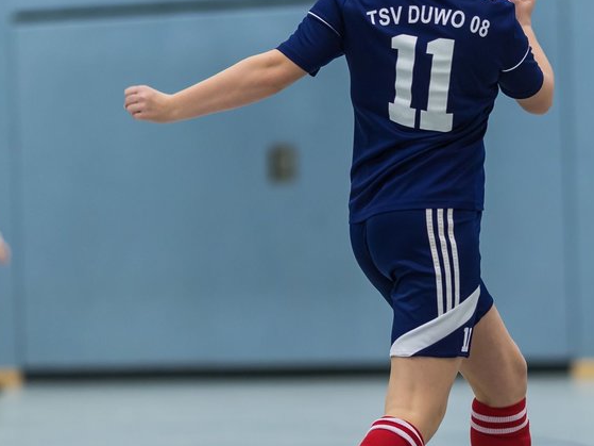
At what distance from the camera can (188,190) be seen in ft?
97.6

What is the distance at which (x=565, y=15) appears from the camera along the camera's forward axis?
27382mm

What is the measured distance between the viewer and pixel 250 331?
29483 mm

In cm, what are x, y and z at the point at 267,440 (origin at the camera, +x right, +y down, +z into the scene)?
(-14, 105, 1876)

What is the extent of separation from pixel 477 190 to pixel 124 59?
21.0 m

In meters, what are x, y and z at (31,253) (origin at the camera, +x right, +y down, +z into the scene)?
(-2.08, 0.24, 30.51)

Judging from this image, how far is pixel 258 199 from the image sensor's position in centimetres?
2938

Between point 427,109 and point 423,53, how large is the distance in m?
0.12

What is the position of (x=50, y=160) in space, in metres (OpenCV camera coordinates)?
(-1.92, -0.49, 30.29)

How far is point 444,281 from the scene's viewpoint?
8407 mm

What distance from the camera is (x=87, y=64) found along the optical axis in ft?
98.0

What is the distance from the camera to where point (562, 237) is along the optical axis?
27775 millimetres

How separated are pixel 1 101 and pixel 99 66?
1113 millimetres

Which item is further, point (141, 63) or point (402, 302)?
point (141, 63)

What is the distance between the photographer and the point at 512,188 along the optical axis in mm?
27948

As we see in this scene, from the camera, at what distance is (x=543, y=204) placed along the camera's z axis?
27783mm

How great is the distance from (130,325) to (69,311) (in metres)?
0.55

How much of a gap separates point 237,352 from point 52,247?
6.08ft

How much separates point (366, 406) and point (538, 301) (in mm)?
5022

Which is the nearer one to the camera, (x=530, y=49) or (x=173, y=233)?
(x=530, y=49)
